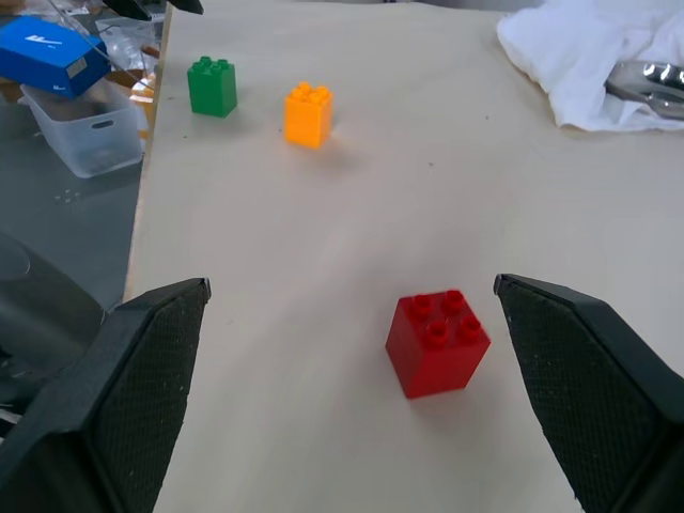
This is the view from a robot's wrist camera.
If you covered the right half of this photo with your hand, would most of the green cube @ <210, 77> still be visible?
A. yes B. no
A

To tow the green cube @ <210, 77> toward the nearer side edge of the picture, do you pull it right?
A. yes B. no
B

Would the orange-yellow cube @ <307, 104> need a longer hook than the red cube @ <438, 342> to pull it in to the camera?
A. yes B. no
A

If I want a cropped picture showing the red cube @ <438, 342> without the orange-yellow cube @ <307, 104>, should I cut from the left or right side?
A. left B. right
A

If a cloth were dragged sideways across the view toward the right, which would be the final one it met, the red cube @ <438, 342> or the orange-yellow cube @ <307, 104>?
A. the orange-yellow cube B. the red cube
B

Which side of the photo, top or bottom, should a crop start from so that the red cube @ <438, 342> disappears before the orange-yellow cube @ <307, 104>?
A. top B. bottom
B

